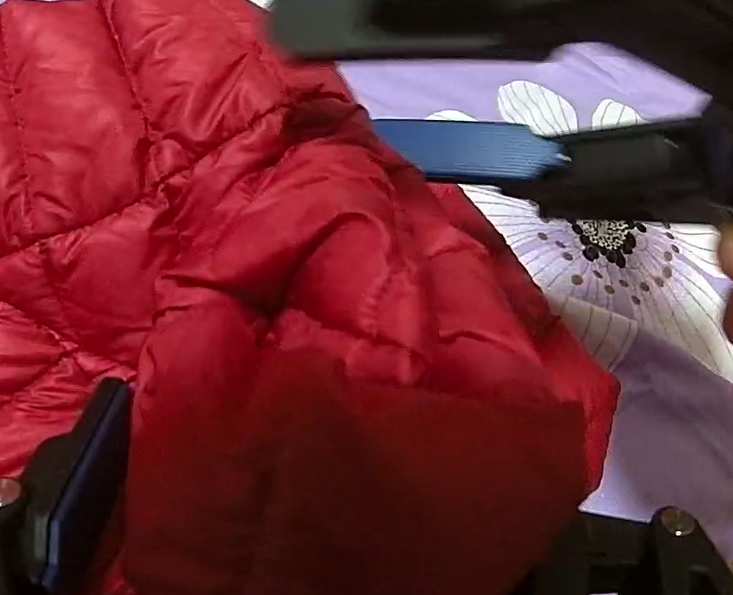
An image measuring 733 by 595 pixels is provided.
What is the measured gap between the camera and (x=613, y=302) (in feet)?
0.845

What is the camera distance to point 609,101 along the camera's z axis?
1.205ft

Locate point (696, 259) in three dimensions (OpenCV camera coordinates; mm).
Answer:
(204, -19, 276)

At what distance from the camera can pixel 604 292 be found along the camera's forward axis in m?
0.262

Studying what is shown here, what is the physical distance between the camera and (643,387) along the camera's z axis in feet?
0.743

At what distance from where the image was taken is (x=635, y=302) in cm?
25.8

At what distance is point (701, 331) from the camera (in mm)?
246

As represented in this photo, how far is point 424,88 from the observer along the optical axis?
0.369m

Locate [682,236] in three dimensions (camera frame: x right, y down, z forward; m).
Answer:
(0.200, -0.034, 0.286)

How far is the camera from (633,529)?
0.255 feet

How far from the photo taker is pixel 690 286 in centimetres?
26.4

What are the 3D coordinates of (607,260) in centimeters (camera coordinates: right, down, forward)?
(13.7, -1.8, 27.4)
